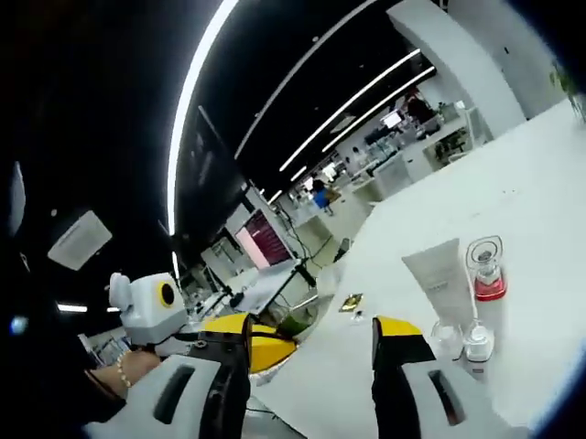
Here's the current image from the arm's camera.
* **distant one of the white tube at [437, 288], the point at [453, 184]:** point at [453, 184]
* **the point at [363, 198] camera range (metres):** 2.68
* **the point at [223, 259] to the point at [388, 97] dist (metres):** 6.16
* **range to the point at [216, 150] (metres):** 0.55
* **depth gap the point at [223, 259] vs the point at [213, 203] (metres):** 3.93
